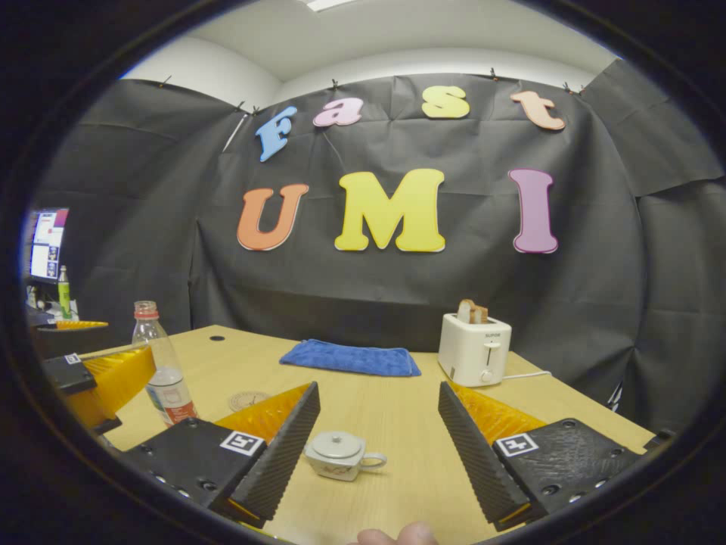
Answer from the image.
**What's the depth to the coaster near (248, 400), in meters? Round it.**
about 0.36 meters

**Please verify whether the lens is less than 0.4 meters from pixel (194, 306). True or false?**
false

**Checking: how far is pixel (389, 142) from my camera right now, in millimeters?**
about 778 millimeters

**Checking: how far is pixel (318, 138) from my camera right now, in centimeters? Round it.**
about 88 centimeters

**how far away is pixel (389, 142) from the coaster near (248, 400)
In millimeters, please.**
about 978 millimeters

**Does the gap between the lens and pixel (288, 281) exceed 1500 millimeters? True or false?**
false

